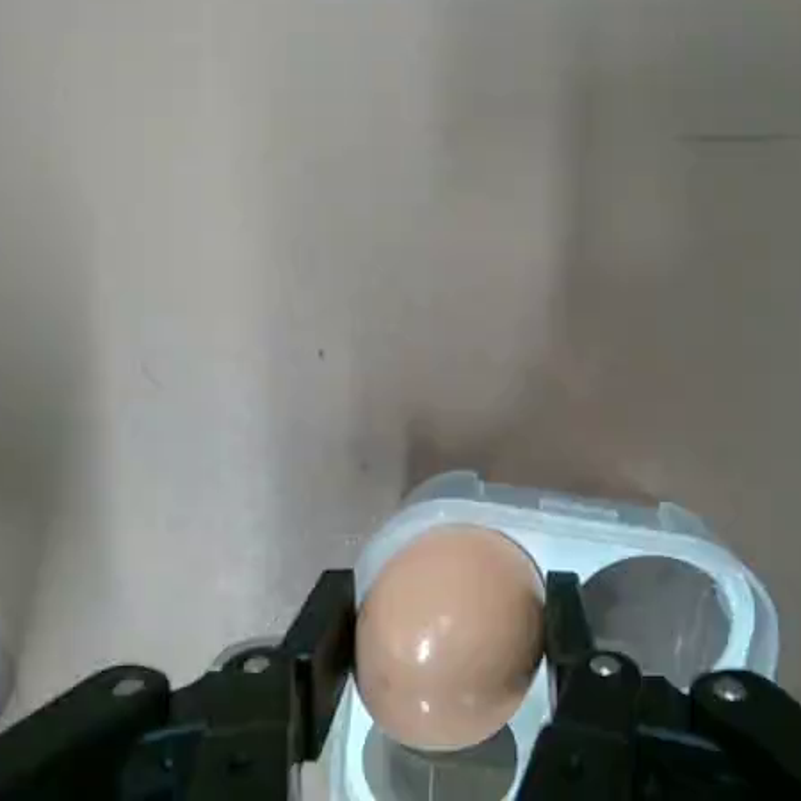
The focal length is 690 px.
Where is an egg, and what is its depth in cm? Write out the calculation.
Location: (447, 631)
Opposite edges: (445, 750), (452, 526)
Apparent span = sqrt((452 - 445)**2 + (750 - 526)**2) = 224 px
Actual span ~ 4.3 cm
Distance from the camera = focal length * actual span / apparent span = 690 * 4.3 / 224 = 13.2 cm
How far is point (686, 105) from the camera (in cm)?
18.2
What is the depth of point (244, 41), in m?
0.184
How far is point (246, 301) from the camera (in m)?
0.194
